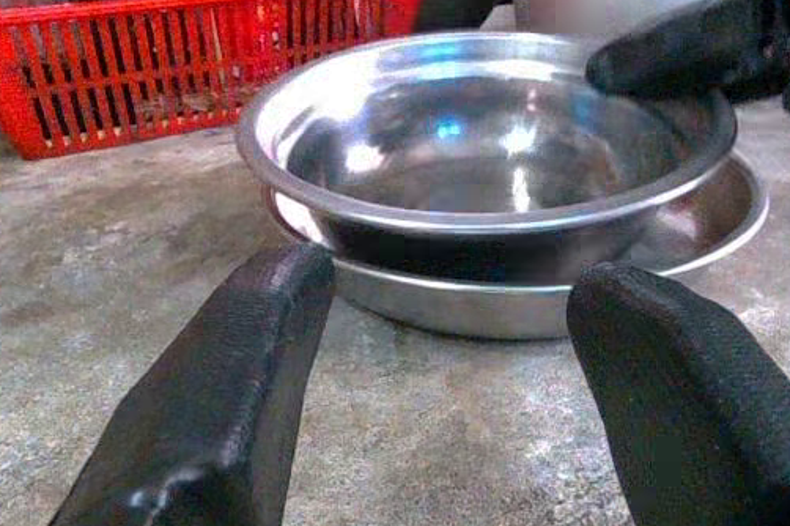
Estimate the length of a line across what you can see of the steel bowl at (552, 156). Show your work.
True size ≈ 14.6 cm
Edges: (243, 156), (726, 156)
Size in the image = 726 - 243 = 483 px
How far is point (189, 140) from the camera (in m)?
0.395
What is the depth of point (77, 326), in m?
0.211
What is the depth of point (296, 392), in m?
0.081
